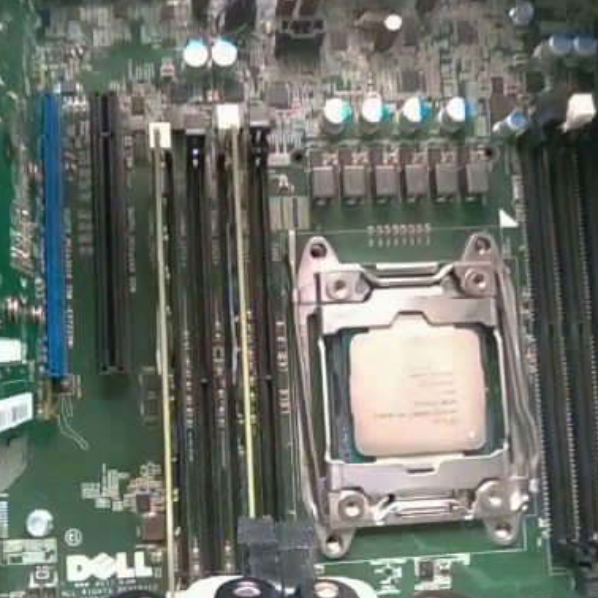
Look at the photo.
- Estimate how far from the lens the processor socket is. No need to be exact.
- It's 8 inches away.
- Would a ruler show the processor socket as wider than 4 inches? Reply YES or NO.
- NO.
